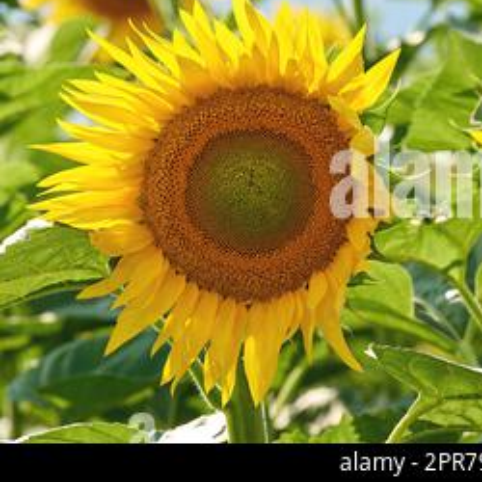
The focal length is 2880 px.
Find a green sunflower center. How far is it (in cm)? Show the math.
Location: (251, 191)
Edge pixels: (187, 193), (313, 189)
Apparent size = √((313 - 187)² + (193 - 189)²) = 126 px
Actual size ≈ 7.3 cm
Distance = focal length · actual size / apparent size = 2880 · 7.3 / 126 = 166.9 cm
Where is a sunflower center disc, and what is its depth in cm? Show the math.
Location: (245, 191)
Edge pixels: (236, 299), (257, 87)
Apparent size = √((257 - 236)² + (299 - 87)²) = 213 px
Actual size ≈ 12.4 cm
Distance = focal length · actual size / apparent size = 2880 · 12.4 / 213 = 167.7 cm
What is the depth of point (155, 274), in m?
1.674
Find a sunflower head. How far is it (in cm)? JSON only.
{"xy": [224, 186], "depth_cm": 168.6}
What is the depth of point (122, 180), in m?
1.666
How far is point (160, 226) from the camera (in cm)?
168.5
